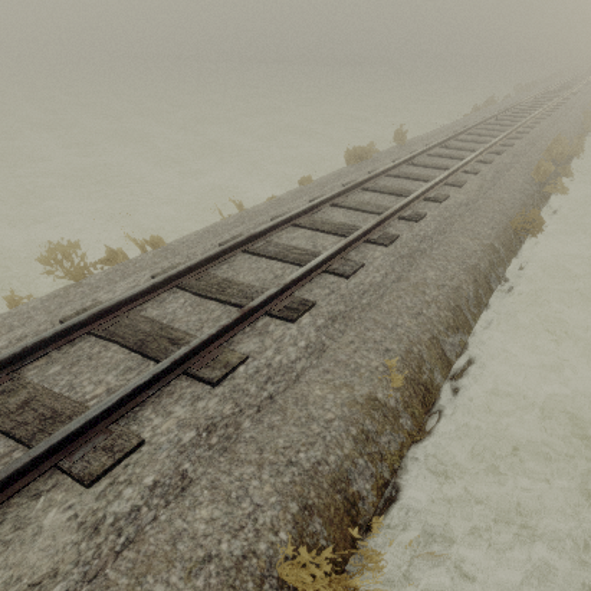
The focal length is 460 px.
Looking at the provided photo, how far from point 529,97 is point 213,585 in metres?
29.8

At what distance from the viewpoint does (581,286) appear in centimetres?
888

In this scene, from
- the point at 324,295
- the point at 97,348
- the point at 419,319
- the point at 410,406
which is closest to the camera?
the point at 410,406

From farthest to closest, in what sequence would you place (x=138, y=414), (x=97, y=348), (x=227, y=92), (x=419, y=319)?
(x=227, y=92), (x=419, y=319), (x=97, y=348), (x=138, y=414)

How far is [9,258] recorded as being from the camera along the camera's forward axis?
1100cm

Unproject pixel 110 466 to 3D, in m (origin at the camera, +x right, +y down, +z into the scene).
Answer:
(-1.49, 1.41, 3.99)

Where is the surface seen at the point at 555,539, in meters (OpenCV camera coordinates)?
(2.60, 2.45, 4.20)

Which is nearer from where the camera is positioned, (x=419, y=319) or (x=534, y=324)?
(x=419, y=319)

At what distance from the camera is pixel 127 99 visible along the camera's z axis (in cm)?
3430

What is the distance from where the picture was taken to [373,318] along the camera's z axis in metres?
6.12

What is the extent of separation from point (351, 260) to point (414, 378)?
8.26 feet

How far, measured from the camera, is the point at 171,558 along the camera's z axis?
343 cm

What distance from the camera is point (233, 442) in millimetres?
4370

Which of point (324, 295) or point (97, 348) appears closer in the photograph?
point (97, 348)

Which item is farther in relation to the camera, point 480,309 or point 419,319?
point 480,309

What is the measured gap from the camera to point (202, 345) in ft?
17.1

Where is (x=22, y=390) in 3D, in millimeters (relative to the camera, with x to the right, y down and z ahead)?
(-2648, 949, 4946)

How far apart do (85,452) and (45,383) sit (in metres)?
1.34

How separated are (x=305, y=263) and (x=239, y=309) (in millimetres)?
1520

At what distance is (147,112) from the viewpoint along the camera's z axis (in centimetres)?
2952

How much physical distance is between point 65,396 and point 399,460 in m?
3.38

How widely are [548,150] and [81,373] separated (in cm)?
1488
